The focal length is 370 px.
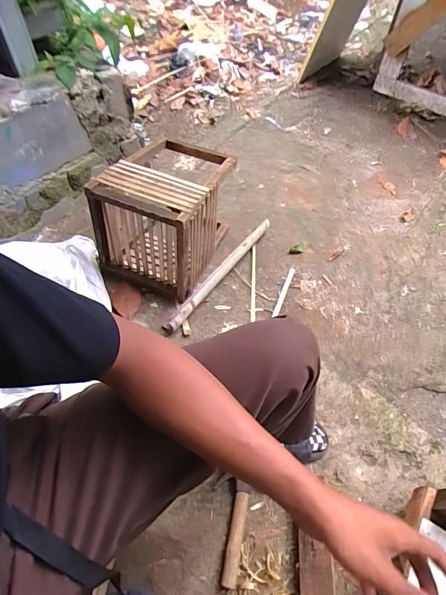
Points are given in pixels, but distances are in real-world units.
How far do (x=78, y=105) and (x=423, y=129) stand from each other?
159.0 cm

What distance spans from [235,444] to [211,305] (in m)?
0.754

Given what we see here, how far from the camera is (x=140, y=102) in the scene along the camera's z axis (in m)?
1.566

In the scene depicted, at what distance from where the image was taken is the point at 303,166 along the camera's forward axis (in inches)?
60.47

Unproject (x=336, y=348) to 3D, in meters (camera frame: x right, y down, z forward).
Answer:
(0.325, 0.147, 1.047)

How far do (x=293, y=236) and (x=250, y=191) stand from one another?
11.07 inches

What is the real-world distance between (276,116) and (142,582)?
179.2 centimetres

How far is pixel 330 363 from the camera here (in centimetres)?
101.4

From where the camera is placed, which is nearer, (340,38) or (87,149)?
(87,149)

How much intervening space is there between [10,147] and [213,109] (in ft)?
3.261

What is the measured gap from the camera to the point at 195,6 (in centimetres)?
212.6

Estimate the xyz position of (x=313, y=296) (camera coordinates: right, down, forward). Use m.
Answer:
(0.286, -0.002, 1.151)

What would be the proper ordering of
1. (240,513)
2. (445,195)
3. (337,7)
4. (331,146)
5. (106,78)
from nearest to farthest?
(240,513)
(106,78)
(445,195)
(331,146)
(337,7)

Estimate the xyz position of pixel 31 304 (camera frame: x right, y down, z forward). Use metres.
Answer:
(-0.149, 0.005, 0.283)

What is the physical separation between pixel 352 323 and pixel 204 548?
27.63 inches

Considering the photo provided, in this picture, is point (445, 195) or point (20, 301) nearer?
point (20, 301)

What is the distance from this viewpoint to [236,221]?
1335 mm

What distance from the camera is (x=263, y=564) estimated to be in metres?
0.751

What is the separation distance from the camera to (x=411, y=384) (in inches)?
39.68

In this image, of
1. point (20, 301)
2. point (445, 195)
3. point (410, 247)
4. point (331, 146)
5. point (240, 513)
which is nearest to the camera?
point (20, 301)

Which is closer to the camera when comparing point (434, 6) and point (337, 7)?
point (434, 6)

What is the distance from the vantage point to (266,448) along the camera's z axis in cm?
36.4

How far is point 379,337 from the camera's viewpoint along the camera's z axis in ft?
3.512
